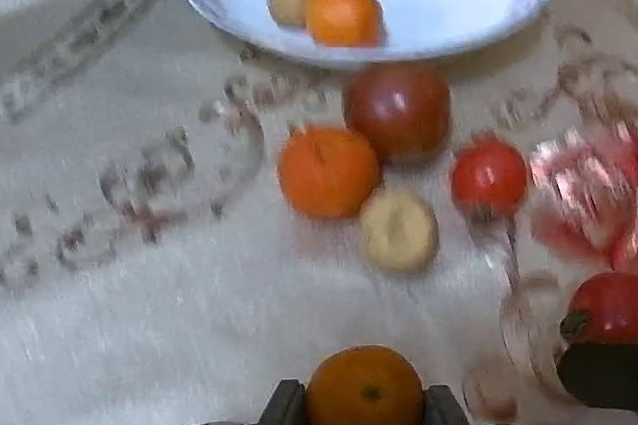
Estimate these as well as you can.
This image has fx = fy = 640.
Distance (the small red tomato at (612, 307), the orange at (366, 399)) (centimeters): 7.1
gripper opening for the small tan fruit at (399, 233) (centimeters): 2.6
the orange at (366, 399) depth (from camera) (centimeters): 14.3
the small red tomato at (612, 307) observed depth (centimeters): 16.1
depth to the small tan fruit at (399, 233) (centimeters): 21.0
